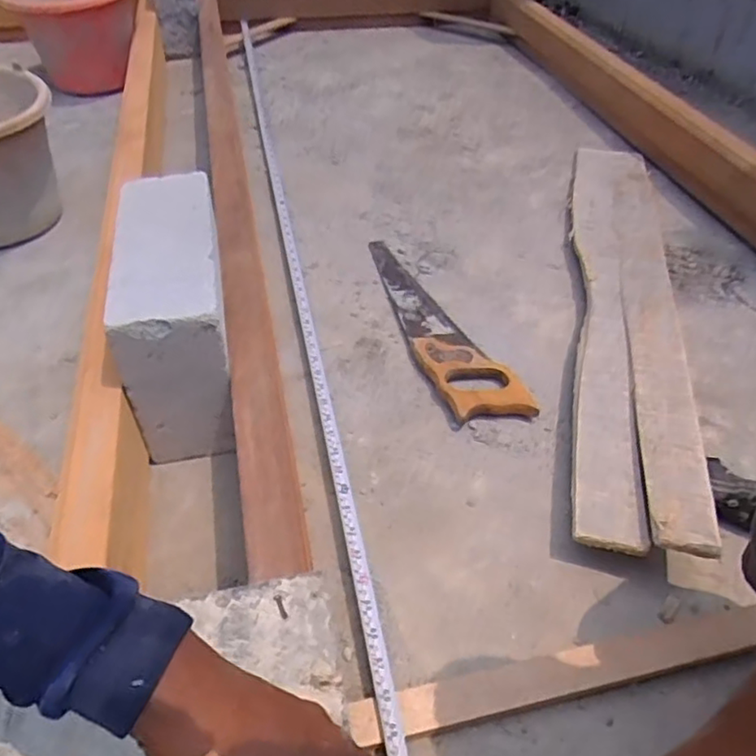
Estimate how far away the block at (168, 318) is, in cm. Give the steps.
Endpoints: (150, 177), (177, 460)
Actual size ≈ 32.4 cm
Size in the image = √((177 − 150)² + (460 − 177)²) = 284 px
Focal length ≈ 610 px
Distance = focal length × actual size / size in the image = 610 × 32.4 / 284 = 69.6 cm
